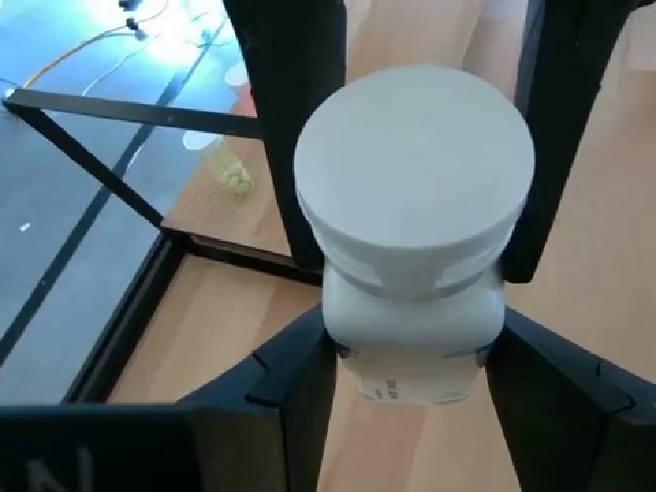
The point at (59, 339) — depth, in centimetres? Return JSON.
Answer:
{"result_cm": 143.4}
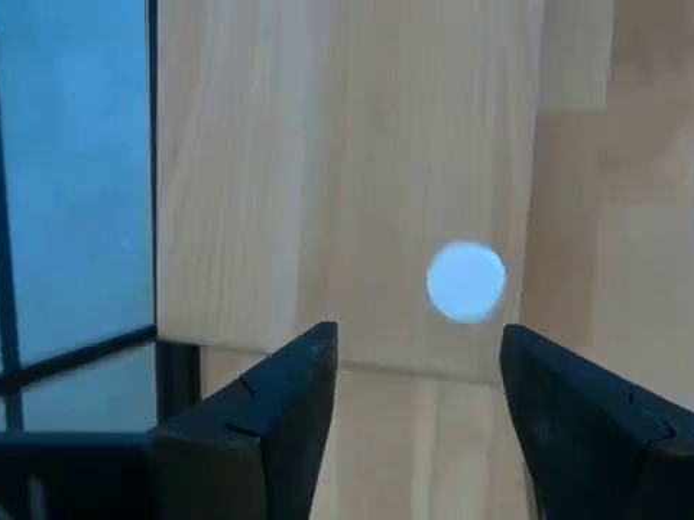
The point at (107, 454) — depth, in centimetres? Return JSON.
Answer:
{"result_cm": 3.6}
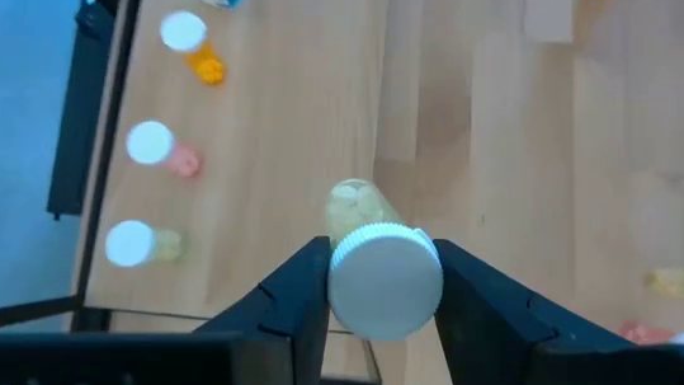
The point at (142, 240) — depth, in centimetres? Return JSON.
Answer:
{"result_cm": 24.2}
